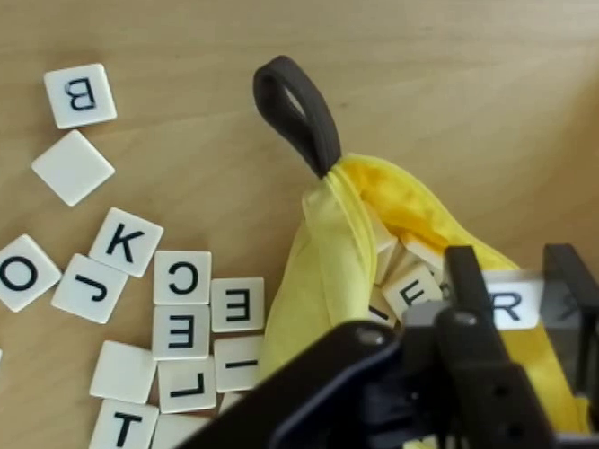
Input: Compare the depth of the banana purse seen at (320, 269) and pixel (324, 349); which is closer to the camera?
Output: pixel (324, 349)
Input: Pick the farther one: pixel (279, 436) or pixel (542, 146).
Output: pixel (542, 146)
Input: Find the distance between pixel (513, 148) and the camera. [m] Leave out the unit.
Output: 0.257
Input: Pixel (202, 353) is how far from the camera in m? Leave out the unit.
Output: 0.239
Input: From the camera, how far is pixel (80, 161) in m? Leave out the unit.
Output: 0.235
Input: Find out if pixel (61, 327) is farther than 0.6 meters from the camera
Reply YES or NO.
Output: NO
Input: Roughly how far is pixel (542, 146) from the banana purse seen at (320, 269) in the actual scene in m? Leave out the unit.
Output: 0.116
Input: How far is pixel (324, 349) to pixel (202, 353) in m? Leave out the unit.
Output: 0.130
